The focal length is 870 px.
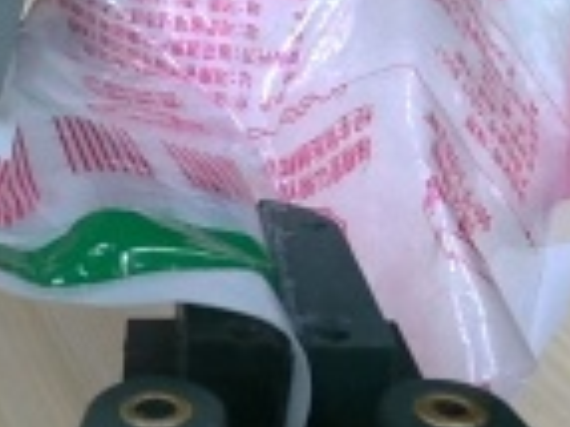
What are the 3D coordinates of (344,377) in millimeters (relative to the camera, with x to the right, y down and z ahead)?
(5, 15, 82)

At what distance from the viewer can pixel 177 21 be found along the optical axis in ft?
0.540

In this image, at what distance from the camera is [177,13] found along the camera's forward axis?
16.5 centimetres

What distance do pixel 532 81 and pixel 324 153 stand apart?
57 millimetres

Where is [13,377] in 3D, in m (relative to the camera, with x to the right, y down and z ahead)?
(-0.095, 0.057, 0.292)

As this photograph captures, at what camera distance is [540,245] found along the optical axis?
0.171 m

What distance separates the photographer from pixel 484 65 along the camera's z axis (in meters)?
0.179

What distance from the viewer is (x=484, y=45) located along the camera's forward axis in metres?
0.182

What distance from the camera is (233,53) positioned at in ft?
0.536

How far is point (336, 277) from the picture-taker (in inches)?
3.72

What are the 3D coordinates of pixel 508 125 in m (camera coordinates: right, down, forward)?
(0.043, -0.017, 0.177)

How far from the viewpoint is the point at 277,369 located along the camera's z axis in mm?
81

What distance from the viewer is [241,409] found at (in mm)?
82
